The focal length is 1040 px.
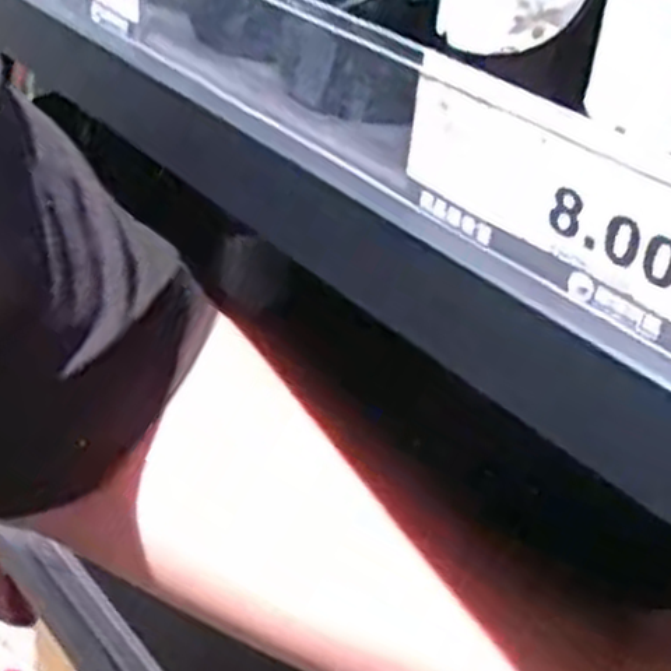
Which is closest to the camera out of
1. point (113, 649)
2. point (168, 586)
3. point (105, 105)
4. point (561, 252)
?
point (561, 252)

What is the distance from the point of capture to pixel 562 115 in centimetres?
23.7

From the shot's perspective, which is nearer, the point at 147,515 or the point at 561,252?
the point at 561,252

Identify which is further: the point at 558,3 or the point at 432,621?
the point at 432,621

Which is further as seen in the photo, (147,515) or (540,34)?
(147,515)

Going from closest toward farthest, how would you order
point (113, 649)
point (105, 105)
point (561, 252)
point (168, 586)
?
1. point (561, 252)
2. point (105, 105)
3. point (168, 586)
4. point (113, 649)

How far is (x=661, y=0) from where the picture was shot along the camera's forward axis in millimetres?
215

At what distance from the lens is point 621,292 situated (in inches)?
9.29

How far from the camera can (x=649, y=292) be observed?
0.752 ft

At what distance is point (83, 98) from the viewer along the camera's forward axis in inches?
14.74

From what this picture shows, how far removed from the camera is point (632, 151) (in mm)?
223

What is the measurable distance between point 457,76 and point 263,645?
10.14 inches

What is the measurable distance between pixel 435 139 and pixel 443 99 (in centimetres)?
1.1

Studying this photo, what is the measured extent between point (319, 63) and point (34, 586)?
46.3 cm

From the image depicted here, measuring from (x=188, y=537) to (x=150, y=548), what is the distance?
1.7 centimetres

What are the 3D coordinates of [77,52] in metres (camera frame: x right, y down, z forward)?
(-0.093, -0.101, 0.376)

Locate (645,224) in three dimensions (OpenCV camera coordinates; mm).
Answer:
(66, -24, 226)

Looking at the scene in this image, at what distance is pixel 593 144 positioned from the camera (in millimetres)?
231

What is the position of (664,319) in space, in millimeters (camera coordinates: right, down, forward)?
(71, -3, 229)

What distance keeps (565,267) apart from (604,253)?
0.50 inches

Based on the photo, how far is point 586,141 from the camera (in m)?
0.233

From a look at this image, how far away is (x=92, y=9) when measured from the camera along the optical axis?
39.3 cm
